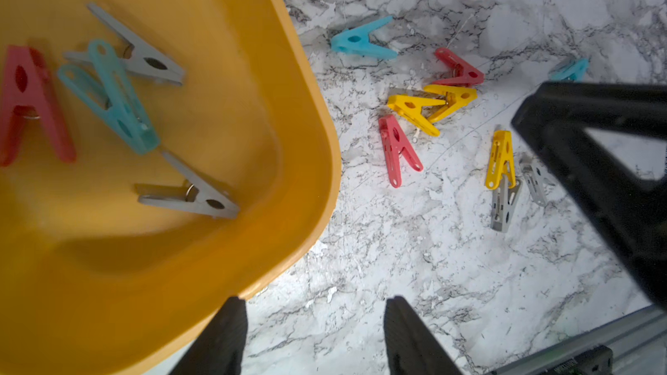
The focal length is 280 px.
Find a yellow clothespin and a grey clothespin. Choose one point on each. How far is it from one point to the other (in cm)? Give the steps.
Yellow clothespin: at (500, 163), depth ≈ 26.3 cm
Grey clothespin: at (148, 62), depth ≈ 15.4 cm
Offset across the image ≈ 27.5 cm
Depth offset = 26.3 − 15.4 = 10.9 cm
Total distance = √(offset across the image² + depth offset²) = √(27.5² + 10.9²) = 29.6 cm
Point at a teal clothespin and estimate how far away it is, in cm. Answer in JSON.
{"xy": [112, 100], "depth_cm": 14.2}
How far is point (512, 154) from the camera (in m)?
0.266
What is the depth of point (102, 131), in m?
0.153
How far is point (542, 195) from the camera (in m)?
0.293
